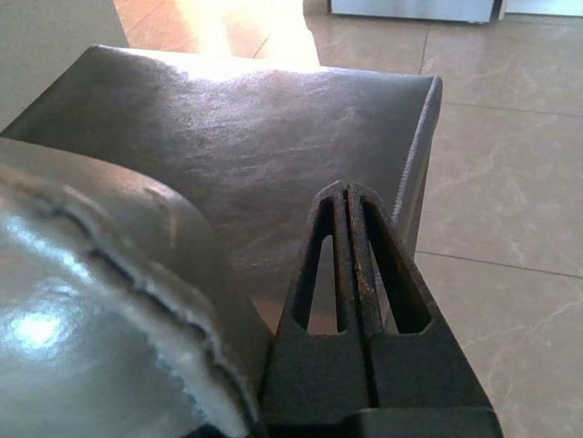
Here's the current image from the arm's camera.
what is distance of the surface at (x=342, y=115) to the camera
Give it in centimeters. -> The camera is 37 cm from the surface at (x=342, y=115).
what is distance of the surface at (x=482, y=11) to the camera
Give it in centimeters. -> The camera is 159 cm from the surface at (x=482, y=11).
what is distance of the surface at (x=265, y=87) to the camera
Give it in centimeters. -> The camera is 41 cm from the surface at (x=265, y=87).
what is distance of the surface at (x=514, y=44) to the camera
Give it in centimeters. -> The camera is 158 cm from the surface at (x=514, y=44).
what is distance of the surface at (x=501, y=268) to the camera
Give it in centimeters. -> The camera is 94 cm from the surface at (x=501, y=268).
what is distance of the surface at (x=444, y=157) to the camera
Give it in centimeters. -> The camera is 119 cm from the surface at (x=444, y=157).
